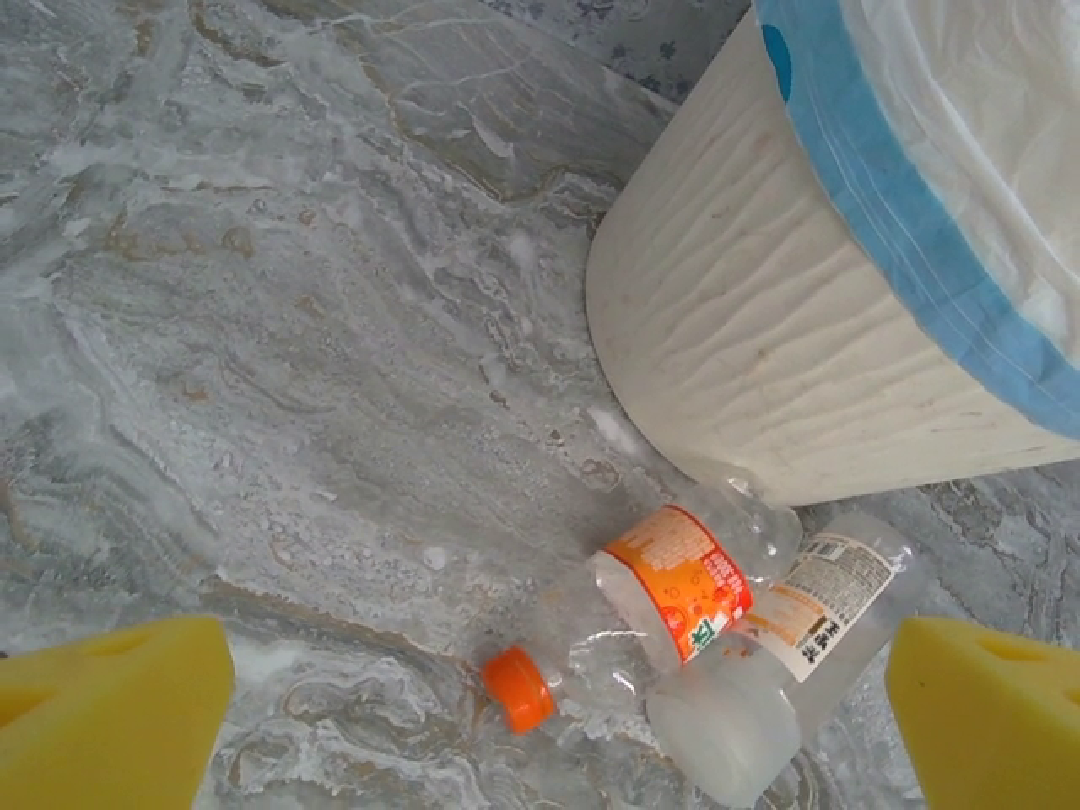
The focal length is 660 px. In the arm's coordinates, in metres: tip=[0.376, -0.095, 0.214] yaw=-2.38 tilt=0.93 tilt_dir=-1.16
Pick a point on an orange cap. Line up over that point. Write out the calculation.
Orange cap: at (520, 689)
Going straight down, the gripper lands at: (347, 677)
Error right in the picture ≈ 0.061 m
Error up in the picture ≈ -0.003 m
Picture right, in the arm's axes = (cos(yaw), sin(yaw)) = (cos(-2.38), sin(-2.38)) = (-0.724, -0.690)
Picture up, in the arm's axes = (-sin(yaw), cos(yaw)) = (0.690, -0.724)
Move = error right · picture right + error up · picture up = 0.061 · (-0.724, -0.690) + (-0.003) · (0.690, -0.724) = (-0.046, -0.040) m
Target = tip + move = (0.376, -0.095) + (-0.046, -0.040) = (0.330, -0.135) m
Length of the move = √((-0.046)² + (-0.040)²) = 0.061 m
Lined up already (within 0.02 m)? 0.061 ≥ 0.02, so no
